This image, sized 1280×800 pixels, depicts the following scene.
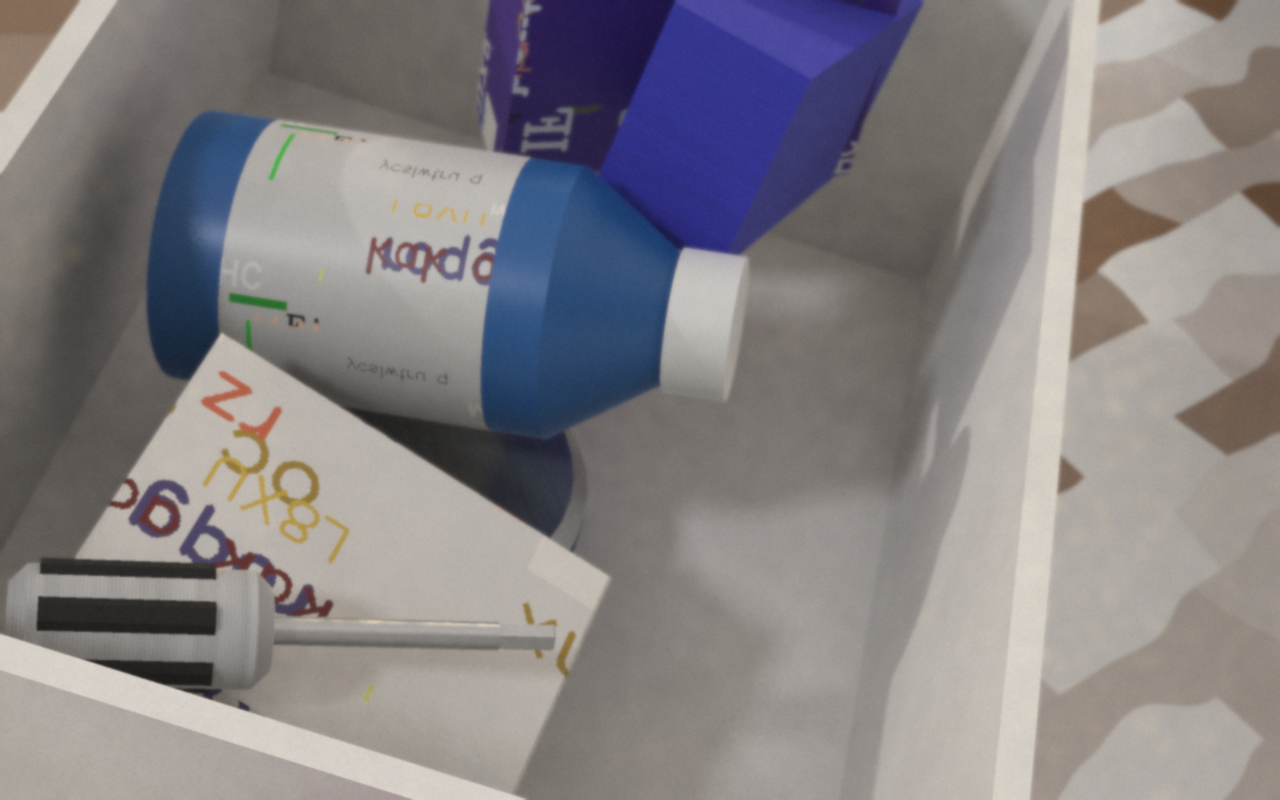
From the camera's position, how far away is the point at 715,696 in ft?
1.65

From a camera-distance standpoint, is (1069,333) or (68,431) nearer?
(1069,333)

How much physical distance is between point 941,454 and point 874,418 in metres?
0.08

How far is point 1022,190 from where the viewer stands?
506 millimetres

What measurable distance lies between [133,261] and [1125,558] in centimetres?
25.4

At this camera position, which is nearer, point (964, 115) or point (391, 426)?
point (391, 426)

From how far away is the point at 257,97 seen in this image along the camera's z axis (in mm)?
609

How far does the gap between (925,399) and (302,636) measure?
21.0 centimetres

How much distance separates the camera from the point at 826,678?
0.52 meters

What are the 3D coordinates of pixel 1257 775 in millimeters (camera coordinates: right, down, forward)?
(145, 88, 530)

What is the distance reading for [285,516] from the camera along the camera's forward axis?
41.9cm

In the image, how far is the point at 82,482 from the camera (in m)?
0.50

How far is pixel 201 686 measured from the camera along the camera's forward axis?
384mm

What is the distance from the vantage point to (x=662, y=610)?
1.698 ft

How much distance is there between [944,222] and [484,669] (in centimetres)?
23.6

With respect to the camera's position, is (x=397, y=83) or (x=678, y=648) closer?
(x=678, y=648)

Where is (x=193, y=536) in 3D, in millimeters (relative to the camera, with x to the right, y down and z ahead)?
(-80, 25, 408)
